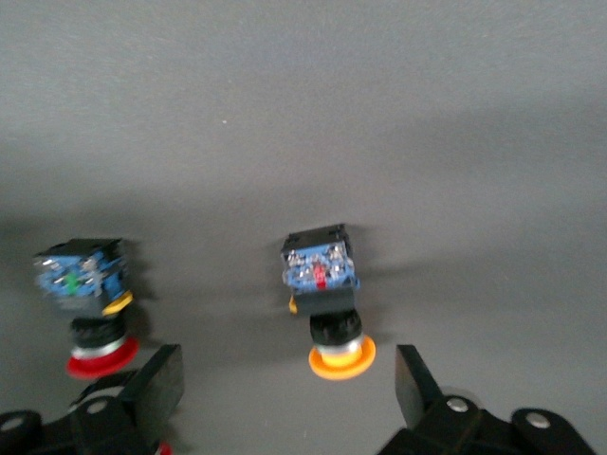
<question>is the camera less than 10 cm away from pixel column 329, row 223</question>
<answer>No</answer>
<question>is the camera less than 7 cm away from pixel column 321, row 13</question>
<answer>No</answer>
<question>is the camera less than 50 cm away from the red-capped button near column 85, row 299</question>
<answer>Yes</answer>
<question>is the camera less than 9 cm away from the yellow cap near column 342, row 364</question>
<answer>No</answer>
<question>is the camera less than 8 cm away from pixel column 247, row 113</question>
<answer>No</answer>
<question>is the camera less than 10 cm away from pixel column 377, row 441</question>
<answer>No</answer>
